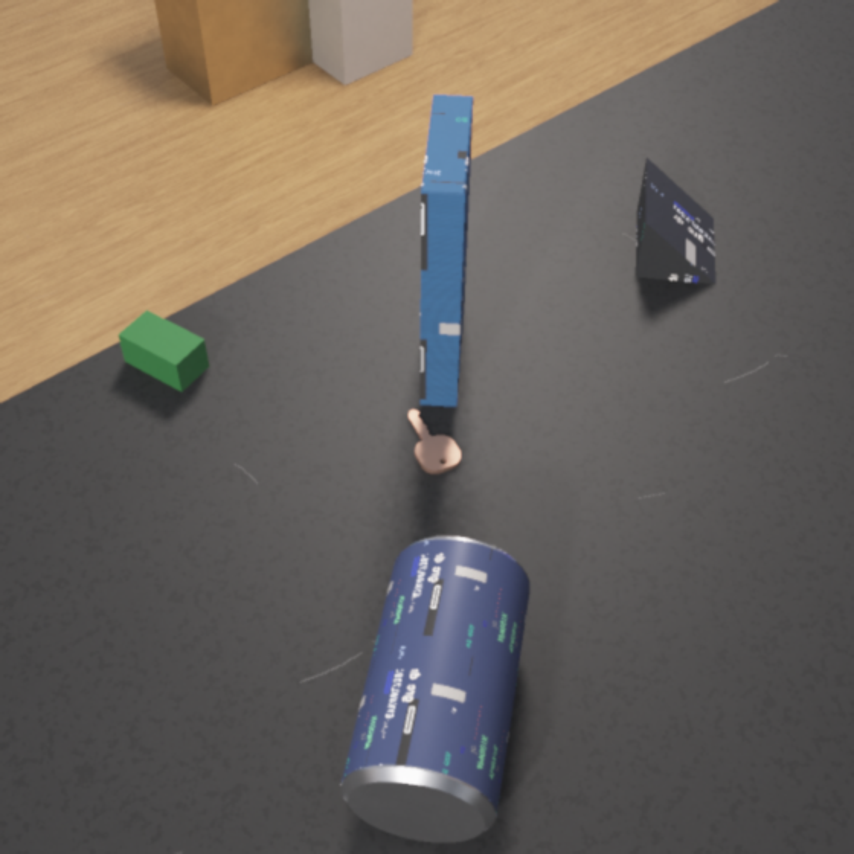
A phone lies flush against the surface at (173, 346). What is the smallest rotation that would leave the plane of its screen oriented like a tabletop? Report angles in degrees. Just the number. 0
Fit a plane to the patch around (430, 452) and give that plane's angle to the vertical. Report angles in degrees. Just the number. 90
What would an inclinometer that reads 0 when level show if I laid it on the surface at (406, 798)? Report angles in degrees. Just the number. 90
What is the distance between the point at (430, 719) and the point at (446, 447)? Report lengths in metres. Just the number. 0.206
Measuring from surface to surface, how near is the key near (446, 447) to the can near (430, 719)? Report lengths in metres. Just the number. 0.083
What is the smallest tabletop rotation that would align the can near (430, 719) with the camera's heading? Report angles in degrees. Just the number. 10
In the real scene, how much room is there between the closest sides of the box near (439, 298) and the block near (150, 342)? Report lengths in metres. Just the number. 0.127
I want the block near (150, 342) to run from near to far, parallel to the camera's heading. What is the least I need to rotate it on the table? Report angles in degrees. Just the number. 57
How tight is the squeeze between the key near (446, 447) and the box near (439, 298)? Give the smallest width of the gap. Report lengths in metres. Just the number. 0.007
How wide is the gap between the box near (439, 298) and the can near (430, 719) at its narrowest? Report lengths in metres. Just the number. 0.131
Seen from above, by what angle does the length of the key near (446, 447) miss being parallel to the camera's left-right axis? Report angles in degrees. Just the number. 65
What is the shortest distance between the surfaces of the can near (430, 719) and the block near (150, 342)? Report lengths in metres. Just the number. 0.192
